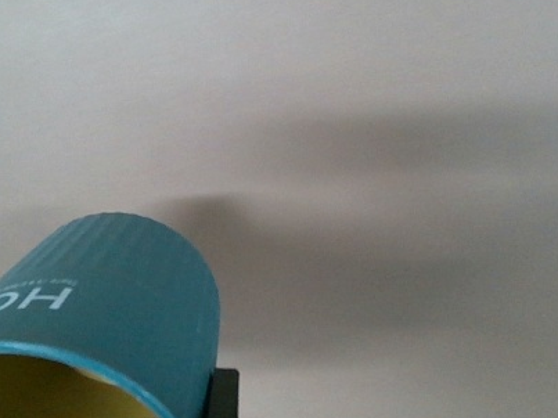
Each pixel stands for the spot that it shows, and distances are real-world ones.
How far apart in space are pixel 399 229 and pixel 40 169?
0.619 ft

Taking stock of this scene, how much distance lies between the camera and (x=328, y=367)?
0.303 meters

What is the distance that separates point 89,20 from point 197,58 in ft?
0.181

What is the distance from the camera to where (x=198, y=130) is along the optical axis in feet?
0.875

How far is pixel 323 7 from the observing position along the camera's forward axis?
0.251 metres

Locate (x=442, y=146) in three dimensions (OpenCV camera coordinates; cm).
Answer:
(8.0, -3.1, 26.8)

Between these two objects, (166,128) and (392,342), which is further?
(392,342)

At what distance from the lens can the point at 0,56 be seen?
25.6 cm

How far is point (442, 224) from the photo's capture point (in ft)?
0.918

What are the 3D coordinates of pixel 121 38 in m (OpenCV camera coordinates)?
(-0.077, -0.083, 0.254)

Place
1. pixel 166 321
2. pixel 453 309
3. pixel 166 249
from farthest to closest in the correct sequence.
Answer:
1. pixel 453 309
2. pixel 166 249
3. pixel 166 321

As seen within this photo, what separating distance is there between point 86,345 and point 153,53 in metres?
0.183

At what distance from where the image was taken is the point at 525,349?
299mm

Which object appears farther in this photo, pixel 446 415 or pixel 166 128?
pixel 446 415

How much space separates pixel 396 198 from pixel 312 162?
1.84 inches

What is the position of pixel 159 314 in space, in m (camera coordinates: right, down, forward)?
(-0.030, 0.026, 0.132)

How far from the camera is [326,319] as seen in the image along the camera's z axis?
0.295 meters

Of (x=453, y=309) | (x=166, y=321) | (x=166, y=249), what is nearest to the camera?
(x=166, y=321)

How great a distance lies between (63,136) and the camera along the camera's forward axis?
10.52 inches

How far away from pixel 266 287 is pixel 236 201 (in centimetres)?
5.0

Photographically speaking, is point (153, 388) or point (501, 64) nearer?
point (153, 388)

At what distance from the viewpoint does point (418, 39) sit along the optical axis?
0.255 metres

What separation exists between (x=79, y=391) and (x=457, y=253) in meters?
0.194
